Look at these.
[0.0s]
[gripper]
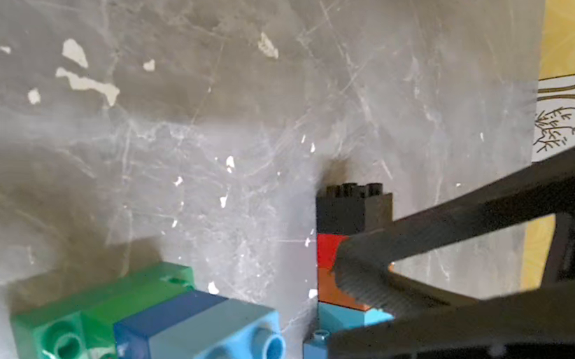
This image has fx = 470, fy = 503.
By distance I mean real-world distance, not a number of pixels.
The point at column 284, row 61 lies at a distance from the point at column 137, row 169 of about 10.4 centimeters.
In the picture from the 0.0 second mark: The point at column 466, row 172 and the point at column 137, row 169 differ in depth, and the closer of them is the point at column 137, row 169.
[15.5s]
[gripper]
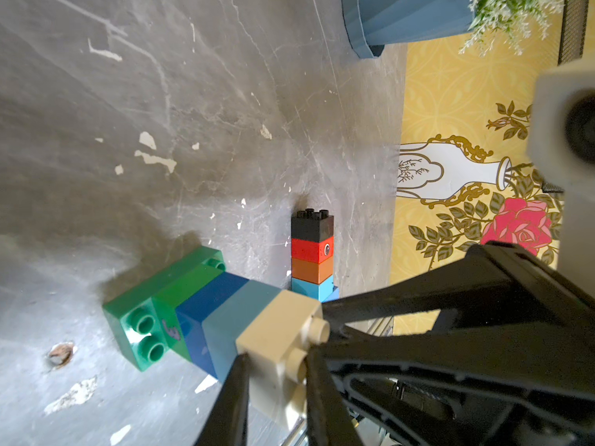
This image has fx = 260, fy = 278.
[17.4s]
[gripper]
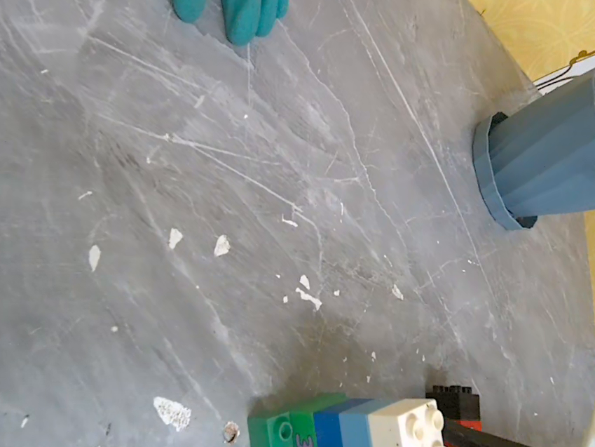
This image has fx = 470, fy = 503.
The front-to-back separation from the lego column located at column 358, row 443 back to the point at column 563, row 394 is 34.0 centimeters.
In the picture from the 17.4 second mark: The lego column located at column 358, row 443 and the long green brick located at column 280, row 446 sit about 4.9 centimeters from each other.
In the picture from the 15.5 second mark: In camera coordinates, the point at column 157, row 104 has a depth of 13.3 centimeters.
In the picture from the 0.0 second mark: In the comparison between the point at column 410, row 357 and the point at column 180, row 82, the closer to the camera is the point at column 410, row 357.
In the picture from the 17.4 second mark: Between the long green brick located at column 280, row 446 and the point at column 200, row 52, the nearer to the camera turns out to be the long green brick located at column 280, row 446.
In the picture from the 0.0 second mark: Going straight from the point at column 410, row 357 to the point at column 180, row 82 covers 13.9 centimeters.
